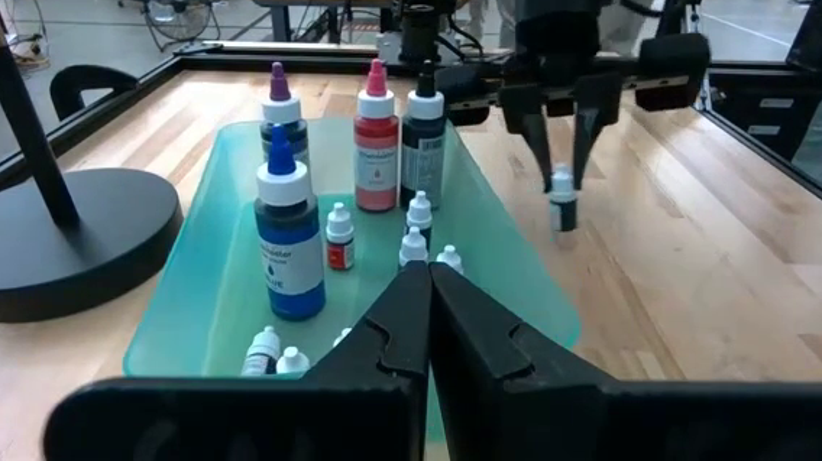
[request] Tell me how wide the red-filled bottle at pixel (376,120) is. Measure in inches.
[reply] Maybe 1.3 in.
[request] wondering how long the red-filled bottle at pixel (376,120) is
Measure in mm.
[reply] Roughly 120 mm.
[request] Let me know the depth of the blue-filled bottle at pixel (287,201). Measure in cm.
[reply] Looks like 24.7 cm.
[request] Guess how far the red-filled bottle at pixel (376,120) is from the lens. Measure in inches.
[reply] 14.0 in or so.
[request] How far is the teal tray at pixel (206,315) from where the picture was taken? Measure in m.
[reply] Looks like 0.278 m.
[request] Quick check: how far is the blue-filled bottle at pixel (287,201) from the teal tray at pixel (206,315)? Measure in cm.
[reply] It comes to 9.3 cm.
